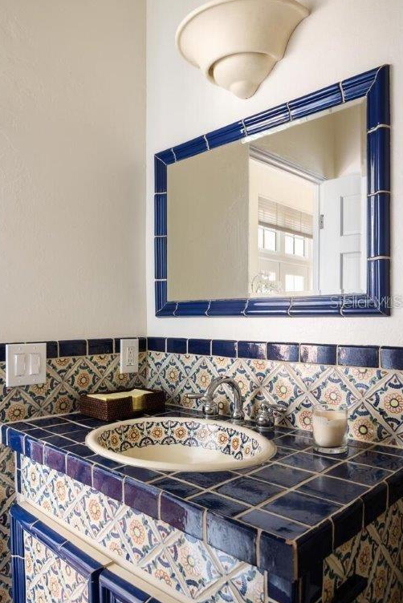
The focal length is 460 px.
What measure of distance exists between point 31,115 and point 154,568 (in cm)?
125

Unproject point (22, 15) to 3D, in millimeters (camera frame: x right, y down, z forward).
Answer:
(-532, -852, 1367)

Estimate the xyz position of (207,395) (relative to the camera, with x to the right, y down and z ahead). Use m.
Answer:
(0.02, 0.27, 1.30)

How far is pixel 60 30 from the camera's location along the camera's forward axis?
1461 millimetres

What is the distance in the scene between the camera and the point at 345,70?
115 cm

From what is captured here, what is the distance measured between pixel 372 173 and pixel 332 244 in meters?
0.19

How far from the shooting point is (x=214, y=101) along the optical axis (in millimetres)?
1474

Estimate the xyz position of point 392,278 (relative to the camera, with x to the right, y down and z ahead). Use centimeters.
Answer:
(44, -5, 106)

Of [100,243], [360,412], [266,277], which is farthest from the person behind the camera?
[100,243]

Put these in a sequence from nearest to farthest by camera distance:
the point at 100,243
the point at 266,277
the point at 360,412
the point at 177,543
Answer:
the point at 177,543 < the point at 360,412 < the point at 266,277 < the point at 100,243

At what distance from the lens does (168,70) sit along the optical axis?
1.63 metres

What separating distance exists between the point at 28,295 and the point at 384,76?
1105 mm

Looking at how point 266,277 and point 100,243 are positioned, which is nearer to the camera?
point 266,277

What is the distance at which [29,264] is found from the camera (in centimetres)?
136

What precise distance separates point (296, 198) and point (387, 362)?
0.49 m

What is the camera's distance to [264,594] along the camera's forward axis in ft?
2.26

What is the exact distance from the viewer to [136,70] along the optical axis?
1.68 meters

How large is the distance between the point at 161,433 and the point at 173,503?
0.54m

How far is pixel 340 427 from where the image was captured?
1010mm

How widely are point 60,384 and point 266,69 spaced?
1104mm

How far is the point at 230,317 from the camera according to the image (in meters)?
1.41

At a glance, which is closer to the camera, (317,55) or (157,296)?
(317,55)
